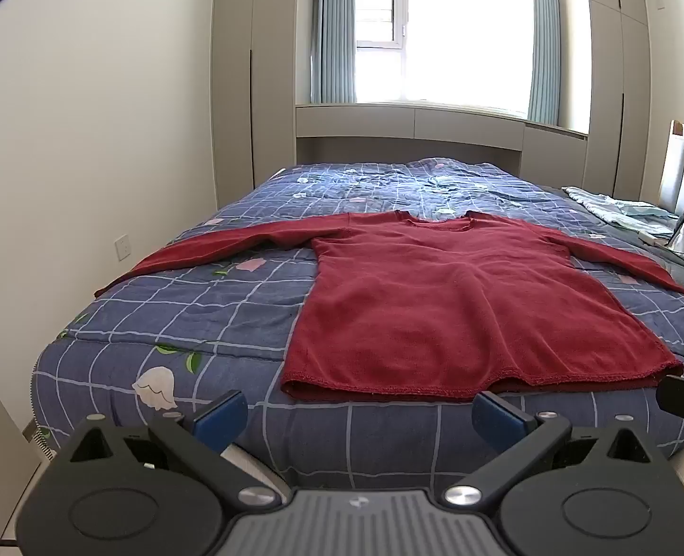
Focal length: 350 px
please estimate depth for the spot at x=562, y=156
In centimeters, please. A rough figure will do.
181 cm

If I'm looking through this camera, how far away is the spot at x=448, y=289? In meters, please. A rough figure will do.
0.40 m

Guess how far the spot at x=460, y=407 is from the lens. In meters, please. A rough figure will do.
0.23 m

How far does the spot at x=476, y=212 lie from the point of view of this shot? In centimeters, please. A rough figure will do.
76 cm

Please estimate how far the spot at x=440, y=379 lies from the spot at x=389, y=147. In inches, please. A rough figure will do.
80 in

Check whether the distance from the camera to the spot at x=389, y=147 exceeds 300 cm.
no

